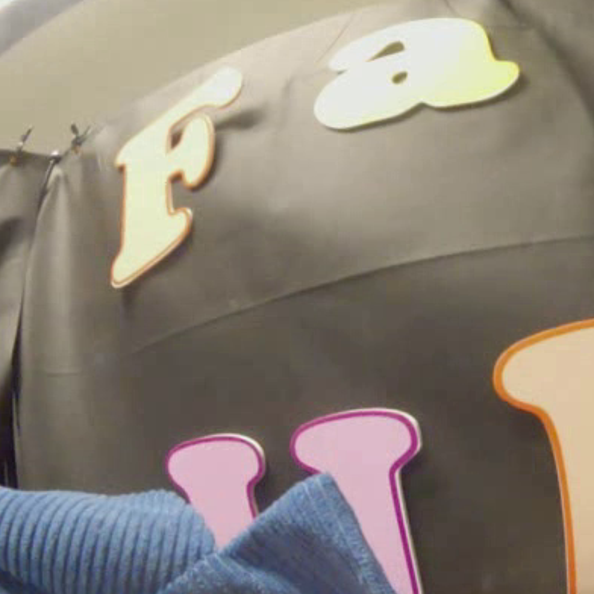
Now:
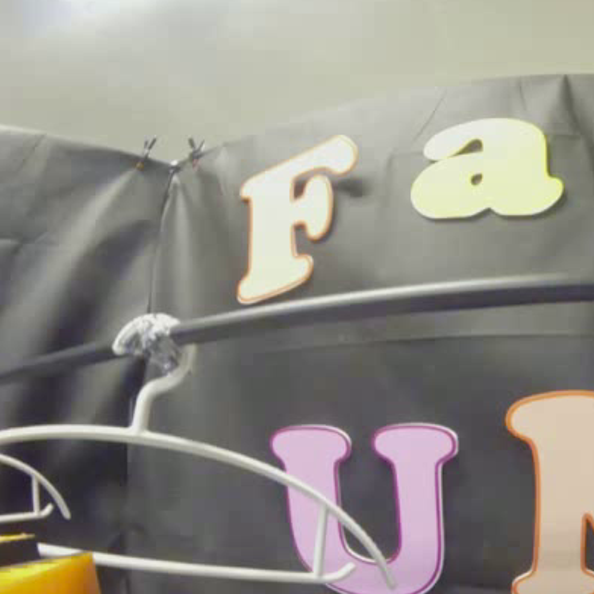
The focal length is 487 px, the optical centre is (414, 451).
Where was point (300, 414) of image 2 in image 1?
[197, 423]
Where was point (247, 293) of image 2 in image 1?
[121, 272]
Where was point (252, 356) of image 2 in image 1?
[134, 355]
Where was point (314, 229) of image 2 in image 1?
[192, 175]
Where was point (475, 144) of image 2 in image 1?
[393, 46]
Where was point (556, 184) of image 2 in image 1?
[509, 66]
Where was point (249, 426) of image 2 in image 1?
[143, 451]
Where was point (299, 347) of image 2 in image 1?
[184, 328]
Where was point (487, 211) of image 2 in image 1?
[418, 106]
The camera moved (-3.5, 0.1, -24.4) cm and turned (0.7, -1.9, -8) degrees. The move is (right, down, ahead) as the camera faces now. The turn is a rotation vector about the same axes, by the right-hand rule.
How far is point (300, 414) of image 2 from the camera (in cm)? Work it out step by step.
Match in image 1: (197, 423)
Lens distortion: too large to triangulate
Depth ≈ 71.5 cm
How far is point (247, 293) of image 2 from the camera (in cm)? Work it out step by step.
Match in image 1: (121, 272)
Lens distortion: too large to triangulate
Depth ≈ 77.2 cm
